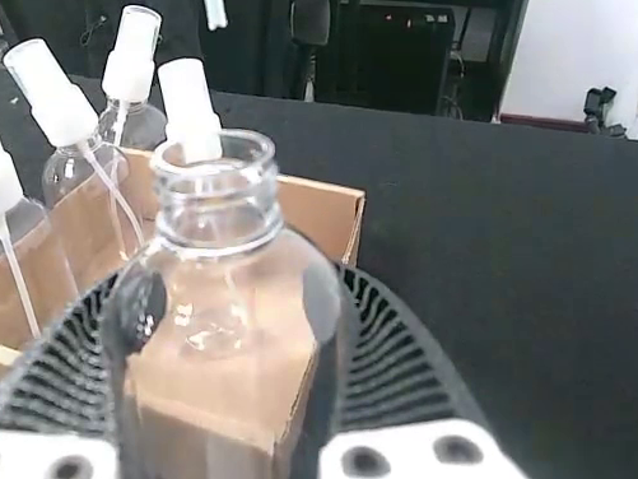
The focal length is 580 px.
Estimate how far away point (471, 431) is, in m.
0.078
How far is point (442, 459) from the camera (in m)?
0.074
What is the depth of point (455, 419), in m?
0.081
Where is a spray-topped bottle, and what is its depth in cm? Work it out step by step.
Pixel: (133, 124)
Opposite edges: (132, 5), (132, 148)
Size in pixels = 148 − 5 = 143 px
Physical size ≈ 7.2 cm
Distance from the camera = focal length × physical size ÷ size in pixels = 580 × 7.2 ÷ 143 = 29.2 cm
